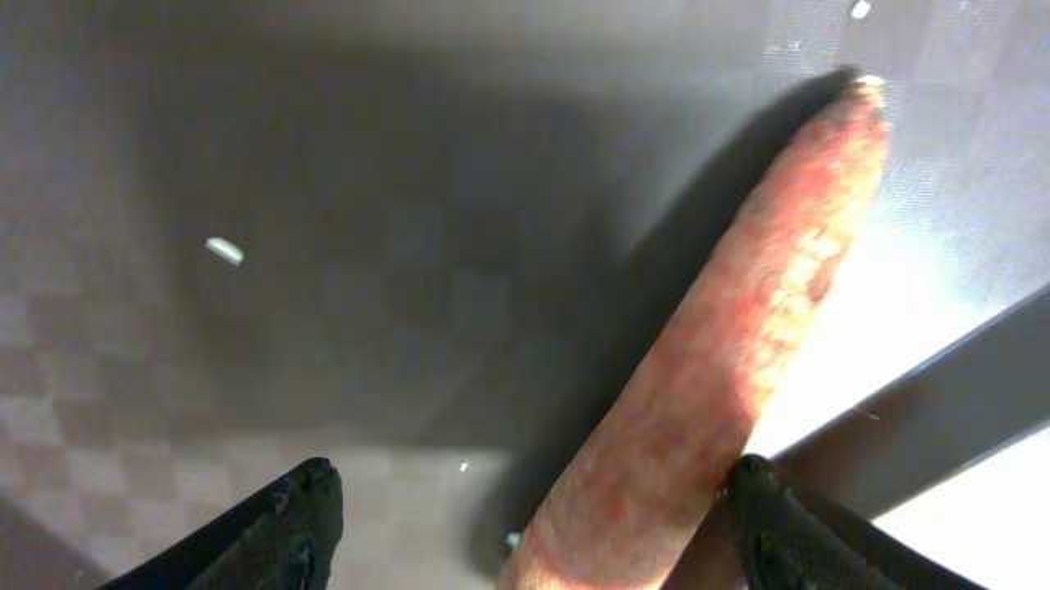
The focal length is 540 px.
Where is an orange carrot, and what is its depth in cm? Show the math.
Position in the image: (629, 500)
Edges: (668, 323), (773, 391)
Size in pixels = √((773 − 668)² + (391 − 323)²) = 125 px
Actual size ≈ 2.0 cm
Depth = focal length × actual size ÷ size in pixels = 540 × 2.0 ÷ 125 = 8.6 cm
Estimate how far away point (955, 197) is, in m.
0.092
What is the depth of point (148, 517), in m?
0.127
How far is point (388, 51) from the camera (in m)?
0.091
